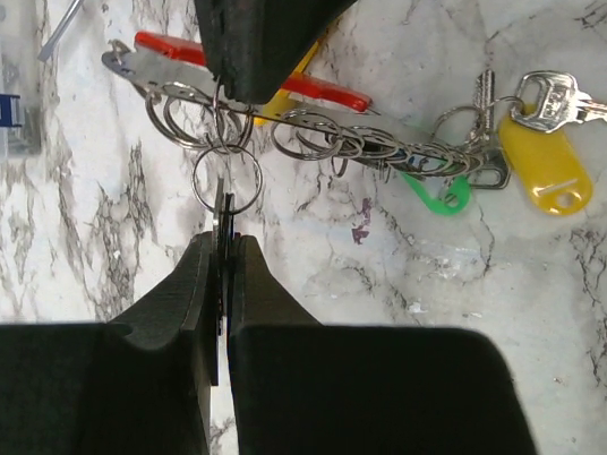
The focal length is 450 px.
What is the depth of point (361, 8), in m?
0.224
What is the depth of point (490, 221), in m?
0.201
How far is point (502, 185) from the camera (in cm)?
19.7
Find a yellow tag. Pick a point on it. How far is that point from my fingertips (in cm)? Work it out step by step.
Where the fingertips would meet: at (228, 245), depth ≈ 14.9 cm
Yellow tag: at (545, 161), depth ≈ 18.5 cm
Ahead = object depth - fingertip depth = 18.5 - 14.9 = 3.6 cm
Right of the fingertips ≈ 13.1 cm
Down from the fingertips ≈ -3.0 cm
Straight-line distance = √(ahead² + right² + down²) = √(3.6² + 13.1² + (-3.0)²) = 13.9 cm
